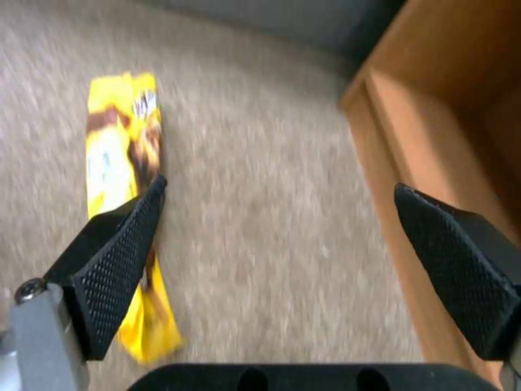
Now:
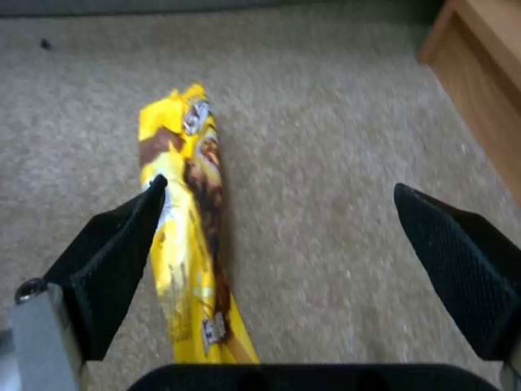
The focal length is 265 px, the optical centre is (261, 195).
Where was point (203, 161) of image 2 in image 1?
[147, 143]
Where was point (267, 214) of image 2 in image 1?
[195, 200]
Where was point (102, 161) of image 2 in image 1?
[47, 117]
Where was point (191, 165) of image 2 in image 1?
[136, 145]
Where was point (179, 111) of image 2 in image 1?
[130, 93]
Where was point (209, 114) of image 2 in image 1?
[157, 104]
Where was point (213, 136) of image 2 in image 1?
[158, 124]
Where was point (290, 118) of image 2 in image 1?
[227, 126]
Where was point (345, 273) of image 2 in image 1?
[251, 259]
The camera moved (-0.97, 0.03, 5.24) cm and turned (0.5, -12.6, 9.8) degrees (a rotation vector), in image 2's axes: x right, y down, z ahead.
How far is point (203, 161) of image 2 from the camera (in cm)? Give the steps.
In image 1: (147, 143)
Lens distortion: small, but non-square pixels can throw off triangulation
Estimated depth ≈ 18.8 cm
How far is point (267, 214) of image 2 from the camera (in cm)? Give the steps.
In image 1: (195, 200)
Lens distortion: small
With the camera's turn undone = (195, 200) rotated by (-0.5, 12.6, -9.8) degrees = (256, 208)
Shift in x = 256 - 267 = -11 px
Pixels from centre = 256 - 261 = -5 px
Depth = (focal length × move right - pixels from centre × move ahead) / shift = (265 × (-0.97) - (-5) × 5.24) / (-11) = (-257.05 - (-26.2)) / (-11) = -230.85 / (-11) = 21.0 cm
